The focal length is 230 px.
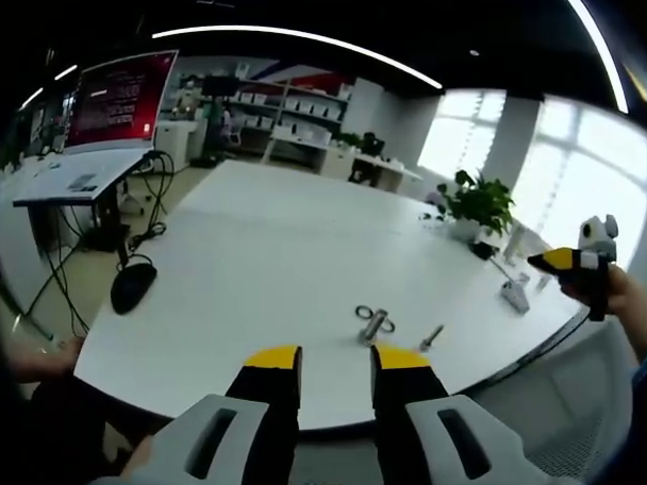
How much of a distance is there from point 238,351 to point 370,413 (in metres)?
0.20

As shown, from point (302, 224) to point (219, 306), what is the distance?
371 mm

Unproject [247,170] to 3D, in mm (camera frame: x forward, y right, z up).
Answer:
(995, -364, 342)

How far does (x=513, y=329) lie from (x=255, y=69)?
6.33m

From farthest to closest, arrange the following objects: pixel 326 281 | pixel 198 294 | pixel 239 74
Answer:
pixel 239 74 → pixel 326 281 → pixel 198 294

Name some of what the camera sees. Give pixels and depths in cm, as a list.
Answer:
- stud [374, 325]: 32.2 cm
- loose bolt [432, 335]: 33.0 cm

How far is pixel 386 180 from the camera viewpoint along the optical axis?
11.958 ft

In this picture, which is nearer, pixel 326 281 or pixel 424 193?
pixel 326 281

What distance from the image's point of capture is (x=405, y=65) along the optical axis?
11.396 feet

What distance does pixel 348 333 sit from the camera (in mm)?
347

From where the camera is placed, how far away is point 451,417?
0.05 metres

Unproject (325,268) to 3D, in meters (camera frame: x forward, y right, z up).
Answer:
(0.491, 0.003, -0.057)

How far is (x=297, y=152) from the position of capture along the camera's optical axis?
15.601 ft

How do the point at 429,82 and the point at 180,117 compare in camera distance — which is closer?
the point at 180,117

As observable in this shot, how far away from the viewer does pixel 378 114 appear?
523.4cm

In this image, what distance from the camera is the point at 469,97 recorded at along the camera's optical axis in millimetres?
2770

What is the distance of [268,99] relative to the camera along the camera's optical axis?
182.14 inches

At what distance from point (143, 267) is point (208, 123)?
4.08 meters
